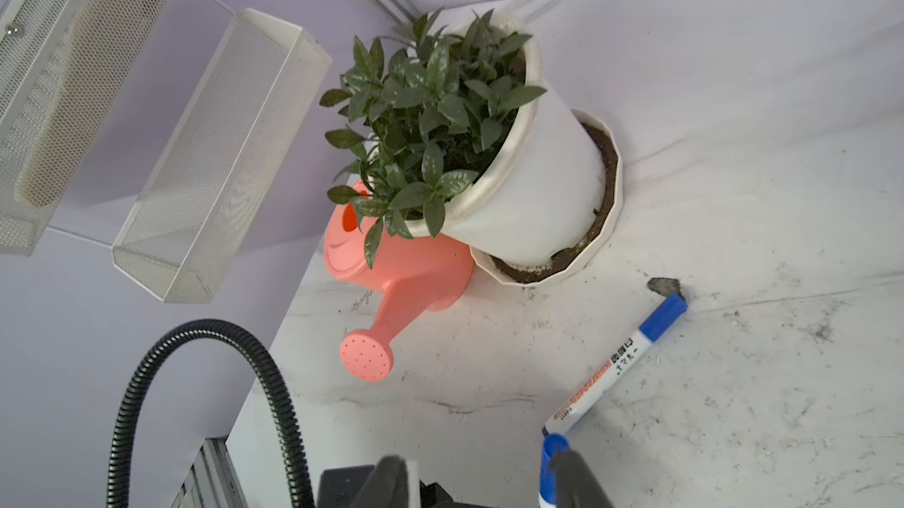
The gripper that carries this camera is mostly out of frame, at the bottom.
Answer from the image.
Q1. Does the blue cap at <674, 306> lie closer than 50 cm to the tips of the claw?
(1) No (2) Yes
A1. (2) Yes

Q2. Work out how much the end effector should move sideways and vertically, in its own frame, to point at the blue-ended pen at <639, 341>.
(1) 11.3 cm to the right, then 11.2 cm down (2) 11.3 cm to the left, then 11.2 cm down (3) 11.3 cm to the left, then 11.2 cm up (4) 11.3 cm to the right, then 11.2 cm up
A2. (1) 11.3 cm to the right, then 11.2 cm down

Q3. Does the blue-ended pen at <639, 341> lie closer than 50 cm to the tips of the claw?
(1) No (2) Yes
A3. (2) Yes

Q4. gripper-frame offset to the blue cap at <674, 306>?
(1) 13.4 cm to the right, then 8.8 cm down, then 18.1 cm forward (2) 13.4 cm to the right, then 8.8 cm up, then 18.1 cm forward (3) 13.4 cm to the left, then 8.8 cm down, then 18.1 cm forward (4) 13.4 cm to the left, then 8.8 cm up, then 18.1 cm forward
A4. (1) 13.4 cm to the right, then 8.8 cm down, then 18.1 cm forward

